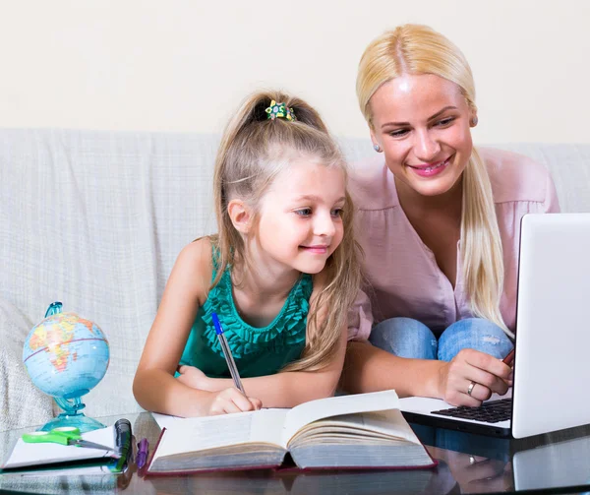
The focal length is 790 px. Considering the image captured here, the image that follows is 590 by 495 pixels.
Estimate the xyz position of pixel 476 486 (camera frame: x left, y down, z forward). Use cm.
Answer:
(-17, 23, 75)

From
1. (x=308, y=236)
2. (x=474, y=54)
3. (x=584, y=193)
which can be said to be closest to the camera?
(x=308, y=236)

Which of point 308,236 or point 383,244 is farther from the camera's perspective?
point 383,244

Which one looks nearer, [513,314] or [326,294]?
[326,294]

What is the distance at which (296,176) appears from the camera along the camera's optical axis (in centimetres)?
133

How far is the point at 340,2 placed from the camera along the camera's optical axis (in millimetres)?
2441

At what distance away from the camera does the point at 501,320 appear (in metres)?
1.67

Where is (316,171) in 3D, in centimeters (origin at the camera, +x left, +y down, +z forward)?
(-4, -13, 133)

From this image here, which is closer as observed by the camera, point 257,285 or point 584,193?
point 257,285

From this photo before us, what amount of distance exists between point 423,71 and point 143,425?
829 mm

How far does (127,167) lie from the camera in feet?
6.12

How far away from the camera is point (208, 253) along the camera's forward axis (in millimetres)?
1456

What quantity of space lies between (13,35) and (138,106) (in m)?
0.40

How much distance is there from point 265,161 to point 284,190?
8 cm

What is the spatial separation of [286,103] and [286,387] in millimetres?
544

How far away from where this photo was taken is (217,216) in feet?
4.80

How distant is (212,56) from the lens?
7.76 ft

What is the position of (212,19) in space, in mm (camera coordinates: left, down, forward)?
(245, -682, 2359)

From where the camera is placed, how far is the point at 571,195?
6.77ft

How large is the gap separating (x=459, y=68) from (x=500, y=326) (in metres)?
0.54

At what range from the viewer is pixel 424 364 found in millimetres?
1373

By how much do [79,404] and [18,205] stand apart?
0.81 metres

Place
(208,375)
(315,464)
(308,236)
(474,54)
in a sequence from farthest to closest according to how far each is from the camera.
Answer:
(474,54), (208,375), (308,236), (315,464)
